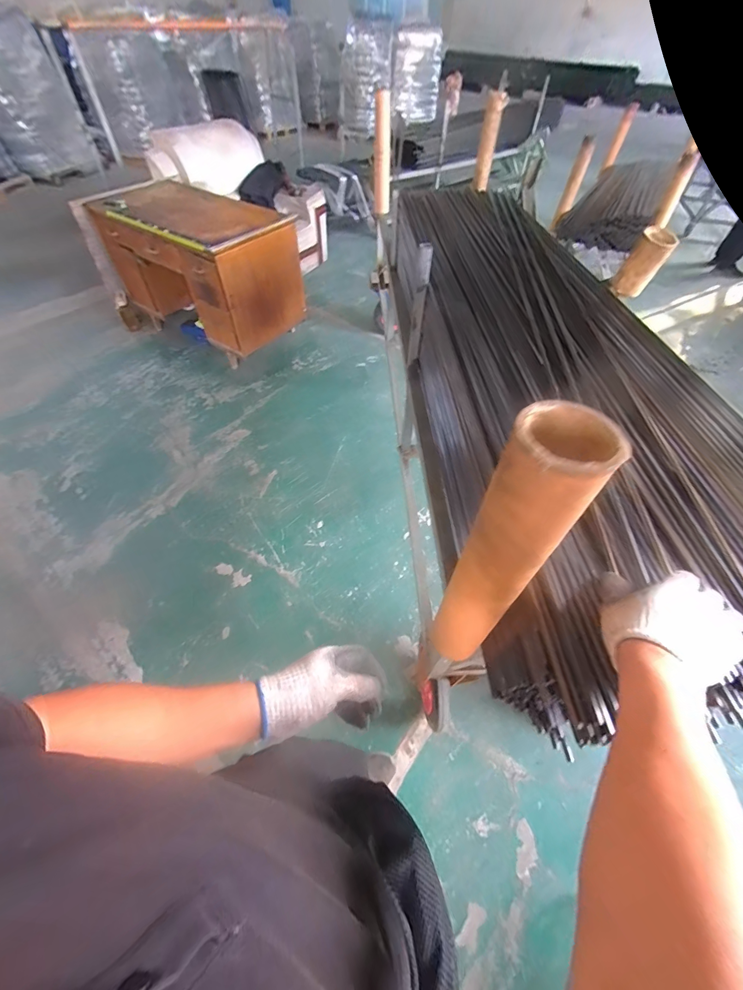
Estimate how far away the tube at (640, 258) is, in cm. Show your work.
Edges: (668, 229), (618, 298)
Physical size: about 23.1 cm
Apparent size = sqrt((668 - 618)^2 + (298 - 229)^2) = 85 px
Focal length: about 370 px
Depth = focal length * physical size / apparent size = 370 * 23.1 / 85 = 100.6 cm
